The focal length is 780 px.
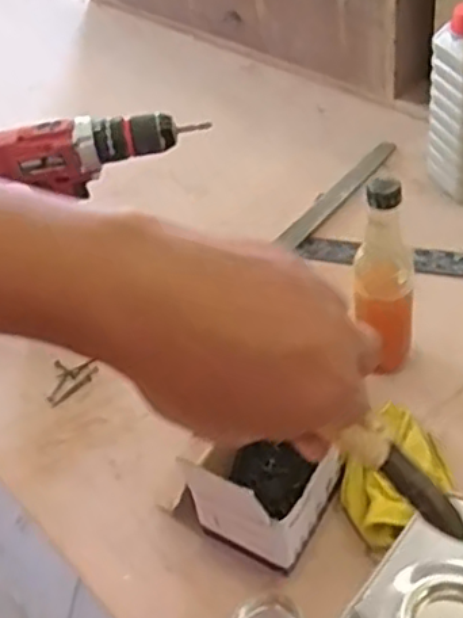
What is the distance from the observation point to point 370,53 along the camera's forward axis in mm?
1092

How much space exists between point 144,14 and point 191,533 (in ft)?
3.461

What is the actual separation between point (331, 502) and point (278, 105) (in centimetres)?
66.3

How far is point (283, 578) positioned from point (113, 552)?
0.141m

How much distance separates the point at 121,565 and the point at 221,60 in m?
0.884

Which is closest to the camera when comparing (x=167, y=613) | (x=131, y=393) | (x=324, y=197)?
(x=167, y=613)

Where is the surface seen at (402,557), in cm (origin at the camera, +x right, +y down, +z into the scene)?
(8.8, 12.6, 41.0)

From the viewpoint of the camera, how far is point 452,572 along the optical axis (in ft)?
1.292

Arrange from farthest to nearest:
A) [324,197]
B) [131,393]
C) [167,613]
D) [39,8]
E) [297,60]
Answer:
[39,8] → [297,60] → [324,197] → [131,393] → [167,613]

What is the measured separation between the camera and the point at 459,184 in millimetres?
923

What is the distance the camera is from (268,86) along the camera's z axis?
3.957 feet

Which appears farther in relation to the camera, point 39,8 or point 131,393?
point 39,8

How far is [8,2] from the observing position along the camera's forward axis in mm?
1536

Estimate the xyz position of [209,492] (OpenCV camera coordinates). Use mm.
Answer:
(-17, 141, 622)

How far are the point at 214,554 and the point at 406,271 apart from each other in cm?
28.8

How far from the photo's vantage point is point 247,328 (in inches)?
10.75

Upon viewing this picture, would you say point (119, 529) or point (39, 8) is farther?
point (39, 8)

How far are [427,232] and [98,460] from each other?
450mm

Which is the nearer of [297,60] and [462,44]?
[462,44]

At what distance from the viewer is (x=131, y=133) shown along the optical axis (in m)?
0.768

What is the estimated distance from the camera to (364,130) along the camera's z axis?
1.087 metres

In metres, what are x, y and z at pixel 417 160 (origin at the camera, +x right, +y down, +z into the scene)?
(0.250, -0.199, 1.021)

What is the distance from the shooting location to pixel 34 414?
0.788 m
